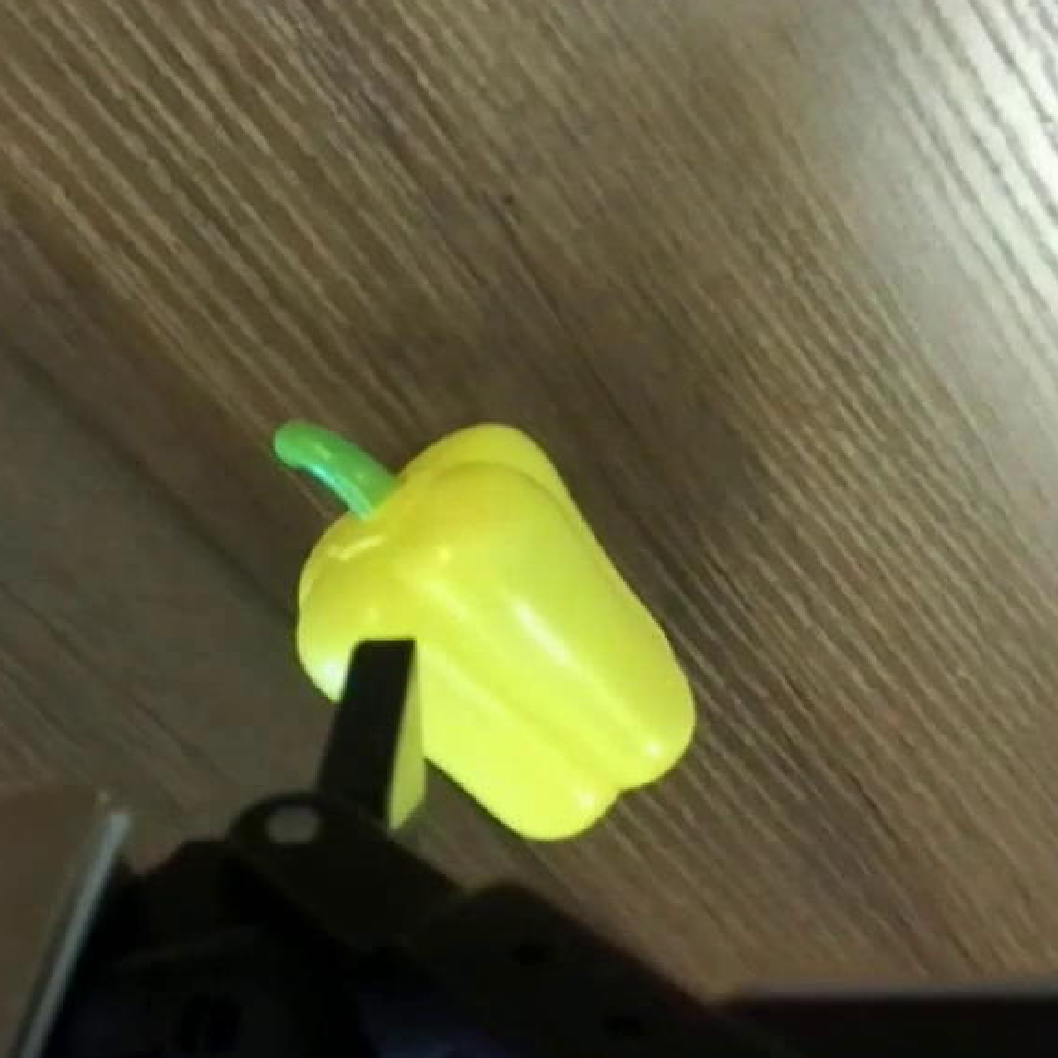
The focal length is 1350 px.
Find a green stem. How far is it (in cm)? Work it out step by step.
Position in the image: (314, 448)
Endpoints: (280, 425), (383, 500)
Apparent size = sqrt((383 - 280)^2 + (500 - 425)^2) = 127 px
Real size ≈ 1.9 cm
Distance from the camera = focal length * real size / apparent size = 1350 * 1.9 / 127 = 20.2 cm
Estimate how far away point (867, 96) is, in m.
0.202
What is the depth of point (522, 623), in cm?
18.1
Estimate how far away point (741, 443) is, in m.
0.218
